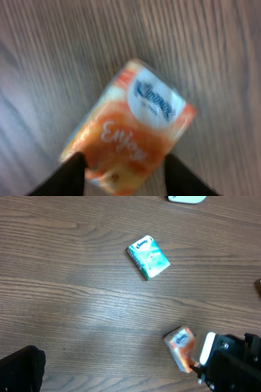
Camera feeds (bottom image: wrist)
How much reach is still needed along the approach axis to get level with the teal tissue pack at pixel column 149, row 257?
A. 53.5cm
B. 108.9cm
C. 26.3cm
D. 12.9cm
C
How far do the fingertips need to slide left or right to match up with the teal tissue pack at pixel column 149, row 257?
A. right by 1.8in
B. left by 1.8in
A
